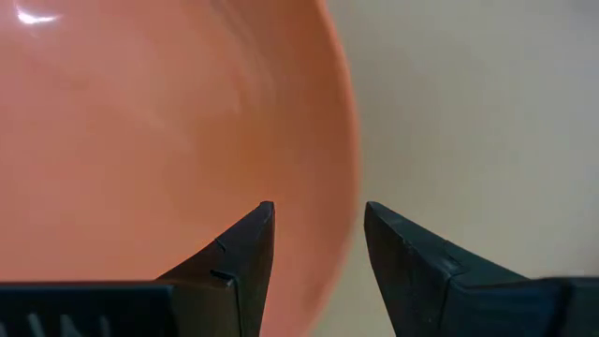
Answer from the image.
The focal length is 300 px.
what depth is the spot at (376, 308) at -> ~160mm
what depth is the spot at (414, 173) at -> ~142mm
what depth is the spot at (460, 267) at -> ~61mm
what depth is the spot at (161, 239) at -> ~149mm
